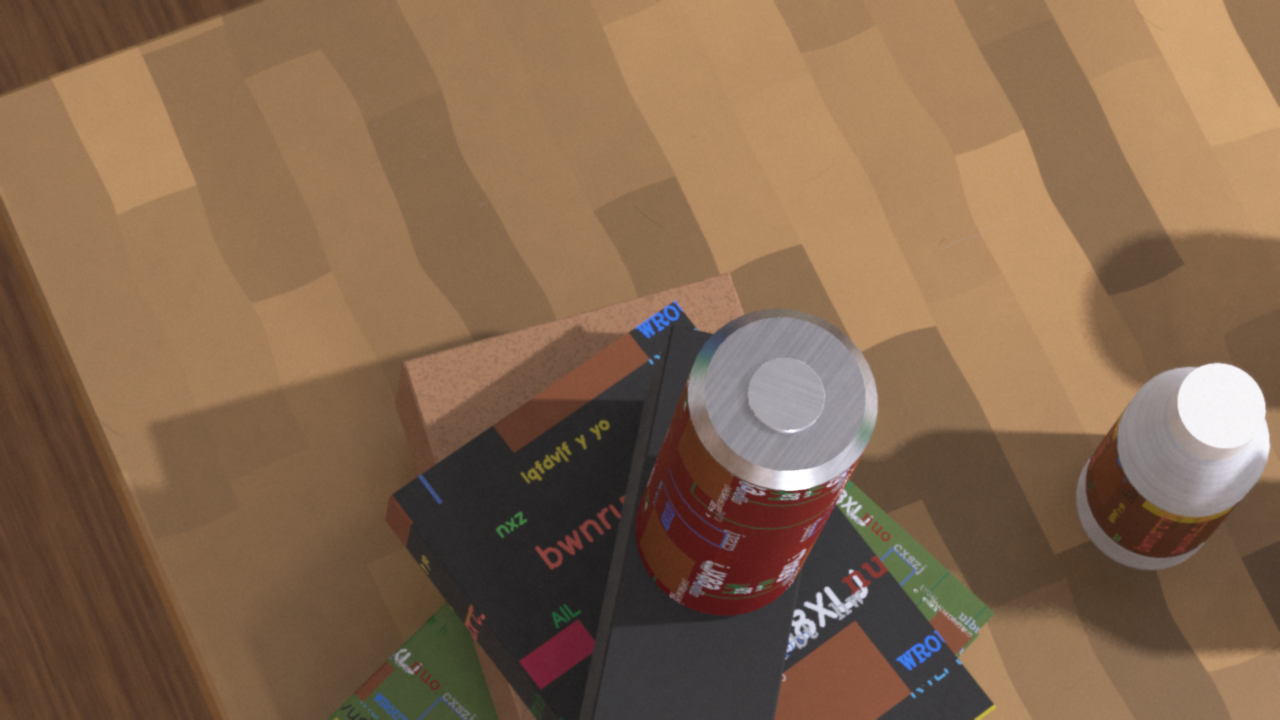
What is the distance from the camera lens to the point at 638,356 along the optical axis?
1.284 meters

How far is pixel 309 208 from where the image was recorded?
1395 mm

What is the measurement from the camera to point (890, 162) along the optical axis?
56.23 inches

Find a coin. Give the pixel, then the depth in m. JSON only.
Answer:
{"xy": [785, 395], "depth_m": 1.061}

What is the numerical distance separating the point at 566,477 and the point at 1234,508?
273mm

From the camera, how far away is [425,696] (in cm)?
131.0

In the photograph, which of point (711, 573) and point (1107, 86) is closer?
point (711, 573)

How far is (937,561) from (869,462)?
0.185 ft

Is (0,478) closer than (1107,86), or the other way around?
(1107,86)

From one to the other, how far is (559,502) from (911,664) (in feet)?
0.414

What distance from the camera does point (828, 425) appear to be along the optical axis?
1061 millimetres

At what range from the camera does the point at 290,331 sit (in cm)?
137.9

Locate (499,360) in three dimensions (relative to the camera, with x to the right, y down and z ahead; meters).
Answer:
(-0.047, 0.000, 1.306)

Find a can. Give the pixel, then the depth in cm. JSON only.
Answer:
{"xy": [747, 476], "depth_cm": 105.7}

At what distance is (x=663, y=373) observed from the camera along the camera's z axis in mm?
1204

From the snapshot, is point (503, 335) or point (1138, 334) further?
point (1138, 334)

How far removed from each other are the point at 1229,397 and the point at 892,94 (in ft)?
0.683

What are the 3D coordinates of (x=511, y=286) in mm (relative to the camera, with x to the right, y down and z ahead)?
(-46, -27, 1394)

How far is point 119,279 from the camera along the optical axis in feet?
4.520
